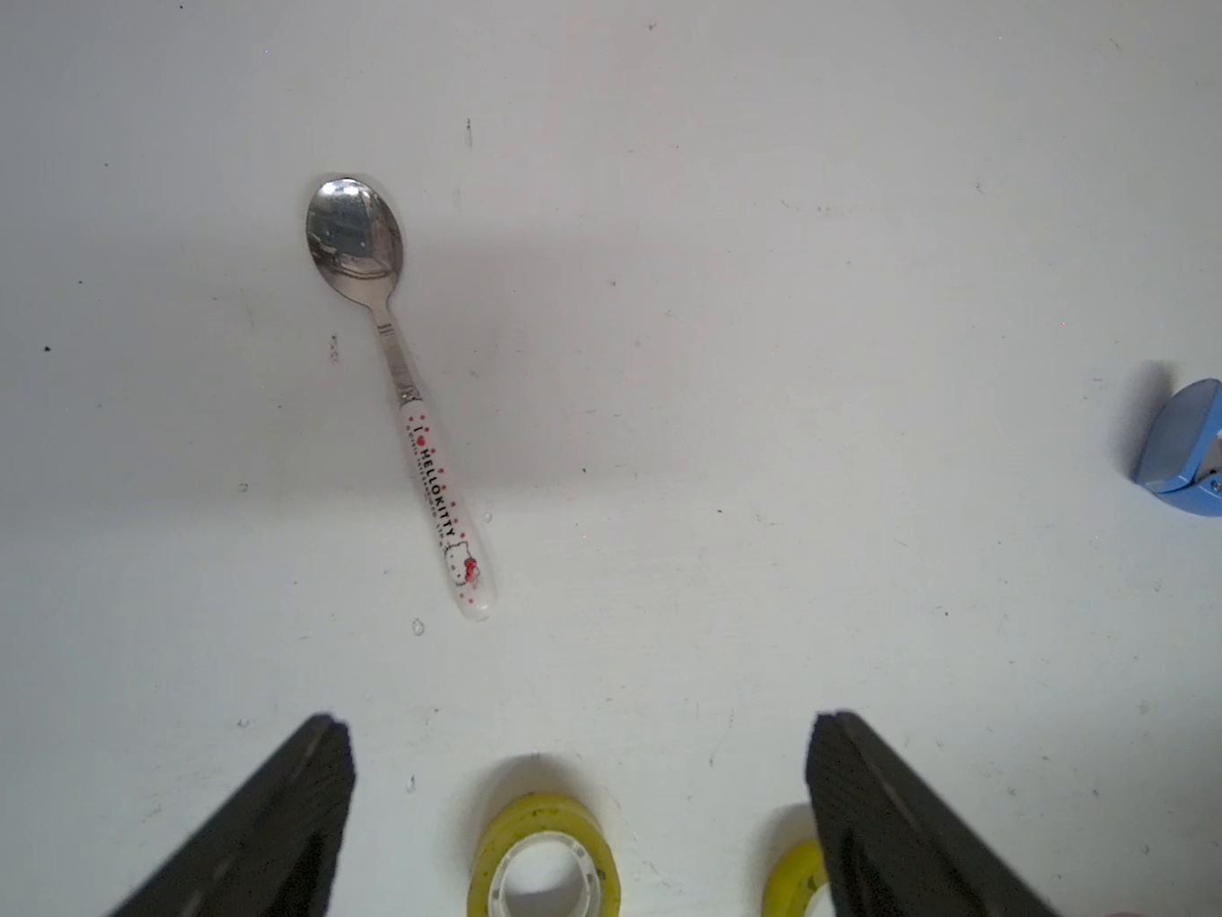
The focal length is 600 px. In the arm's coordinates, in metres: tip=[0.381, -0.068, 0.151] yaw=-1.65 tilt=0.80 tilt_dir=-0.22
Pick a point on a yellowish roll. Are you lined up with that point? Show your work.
Yellowish roll: at (544, 819)
Spot straight below the gripper: (534, 665)
Gap right in the picture ≈ 0.003 m
Gap up in the picture ≈ -0.043 m
Picture right, in the arm's axes = (cos(yaw), sin(yaw)) = (cos(-1.65), sin(-1.65)) = (-0.079, -0.997)
Picture up, in the arm's axes = (-sin(yaw), cos(yaw)) = (0.997, -0.079)
Move = gap right × picture right + gap up × picture up = 0.003 × (-0.079, -0.997) + (-0.043) × (0.997, -0.079) = (-0.043, 0.000) m
Target = tip + move = (0.381, -0.068) + (-0.043, 0.000) = (0.338, -0.068) m
Length of the move = √((-0.043)² + 0.000²) = 0.043 m
Lined up (within 0.02 m)? 0.043 ≥ 0.02, so no
